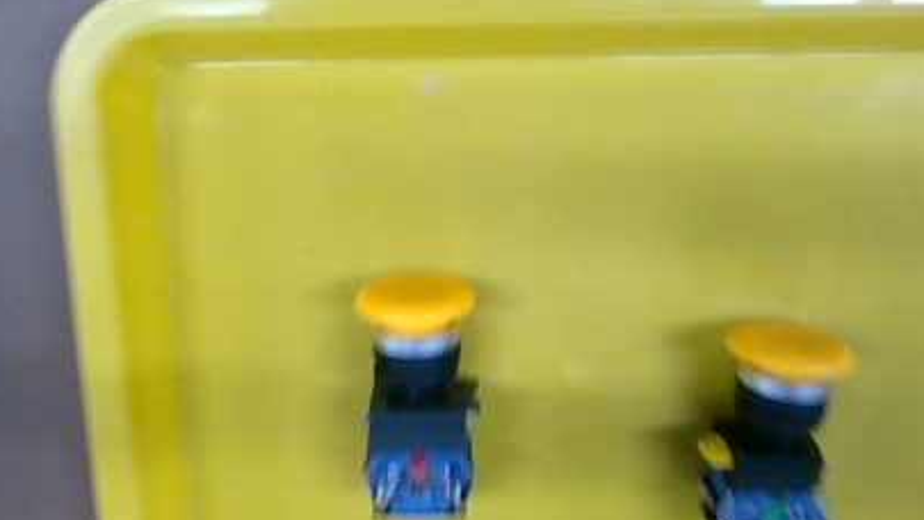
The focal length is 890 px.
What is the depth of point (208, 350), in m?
0.32
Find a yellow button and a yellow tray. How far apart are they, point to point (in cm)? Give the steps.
Yellow button: pixel (425, 302), depth ≈ 28.6 cm
Yellow tray: pixel (649, 158), depth ≈ 29.5 cm
Offset in the image plane ≈ 8.9 cm
Depth offset = 29.5 - 28.6 = 0.9 cm
Total distance = √(offset in the image plane² + depth offset²) = √(8.9² + 0.9²) = 8.9 cm
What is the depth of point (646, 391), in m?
0.32
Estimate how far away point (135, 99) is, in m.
0.29
